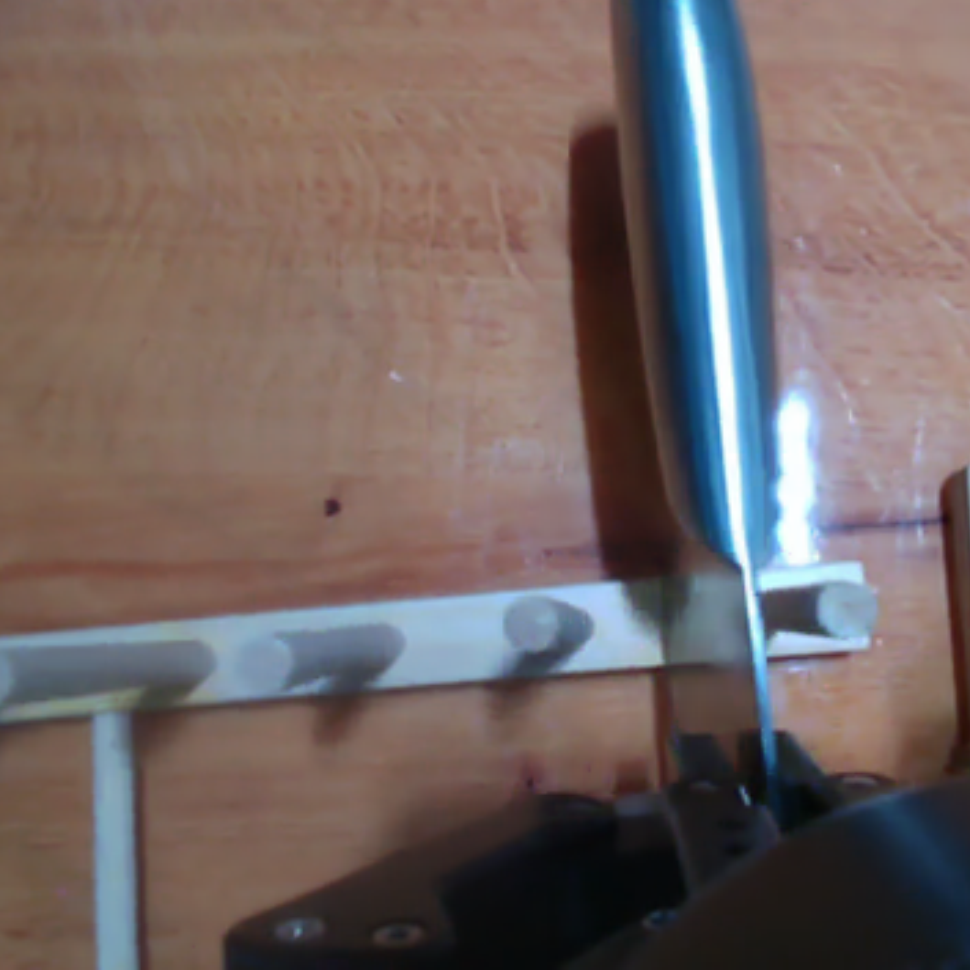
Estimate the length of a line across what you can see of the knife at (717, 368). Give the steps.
Real size ≈ 2.1 cm
Edge pixels: (649, 374), (773, 364)
Size in the image = √((773 - 649)² + (374 - 364)²) = 124 px
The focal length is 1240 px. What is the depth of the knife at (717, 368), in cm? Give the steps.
Depth = focal length · real size / size in the image = 1240 · 2.1 / 124 = 21.0 cm
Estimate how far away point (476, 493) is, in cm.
29.8
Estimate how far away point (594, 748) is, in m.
0.287
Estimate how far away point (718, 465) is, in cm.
21.2
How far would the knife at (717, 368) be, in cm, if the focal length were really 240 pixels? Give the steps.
Depth = focal length · real size / size in the image = 240 · 2.1 / 124 = 4.1 cm
